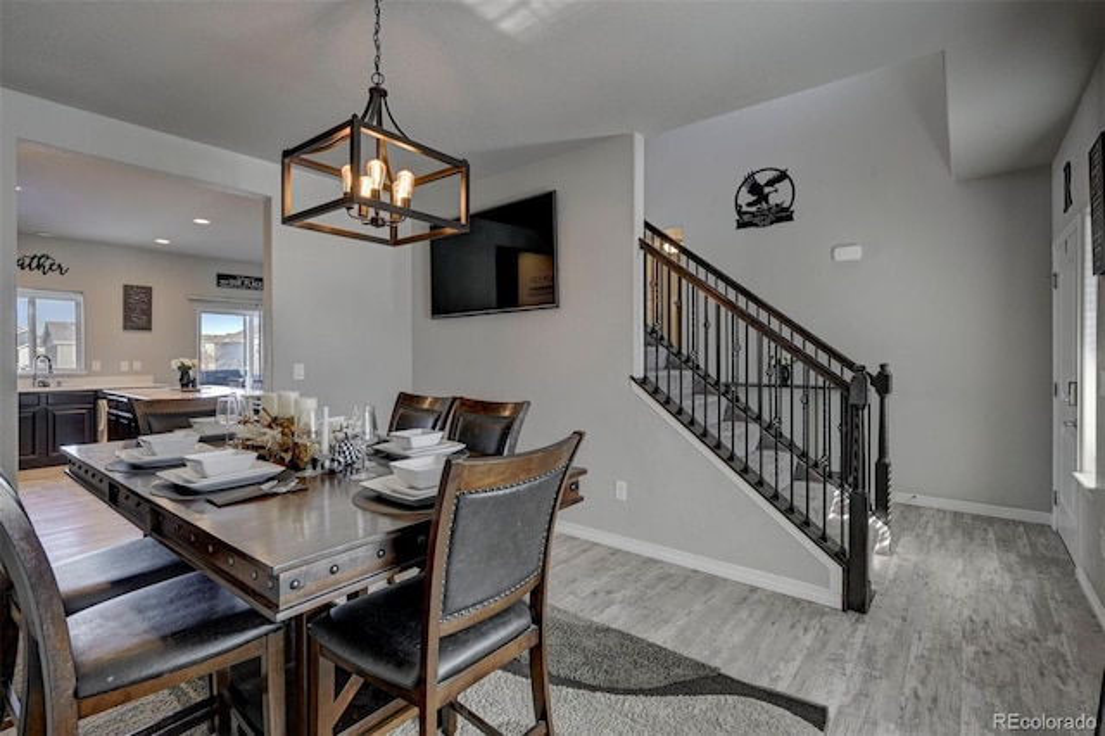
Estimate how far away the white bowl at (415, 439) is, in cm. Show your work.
Edges: (388, 440), (443, 434)
Actual size ~ 23.0 cm
Size in the image = sqrt((443 - 388)**2 + (440 - 434)**2) = 55 px
Focal length ~ 540 px
Depth = focal length * actual size / size in the image = 540 * 23.0 / 55 = 225.8 cm
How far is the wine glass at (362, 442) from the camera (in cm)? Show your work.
Edges: (362, 404), (365, 479)
Actual size ~ 28.4 cm
Size in the image = sqrt((365 - 362)**2 + (479 - 404)**2) = 75 px
Depth = focal length * actual size / size in the image = 540 * 28.4 / 75 = 204.5 cm
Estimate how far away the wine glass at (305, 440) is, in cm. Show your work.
Edges: (305, 407), (309, 473)
Actual size ~ 24.2 cm
Size in the image = sqrt((309 - 305)**2 + (473 - 407)**2) = 66 px
Depth = focal length * actual size / size in the image = 540 * 24.2 / 66 = 198.0 cm
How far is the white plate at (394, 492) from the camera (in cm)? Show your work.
Edges: (363, 481), (435, 501)
Actual size ~ 21.6 cm
Size in the image = sqrt((435 - 363)**2 + (501 - 481)**2) = 75 px
Depth = focal length * actual size / size in the image = 540 * 21.6 / 75 = 155.5 cm
